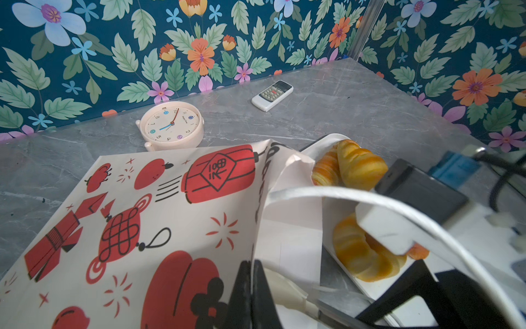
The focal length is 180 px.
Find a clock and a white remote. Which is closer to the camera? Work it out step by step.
Clock: at (170, 126), depth ≈ 38.6 cm
White remote: at (272, 95), depth ≈ 49.4 cm
Comparison: 38.6 < 49.4
Closer: clock
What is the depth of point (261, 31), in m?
0.503
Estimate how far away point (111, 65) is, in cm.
39.9
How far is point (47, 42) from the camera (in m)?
0.334
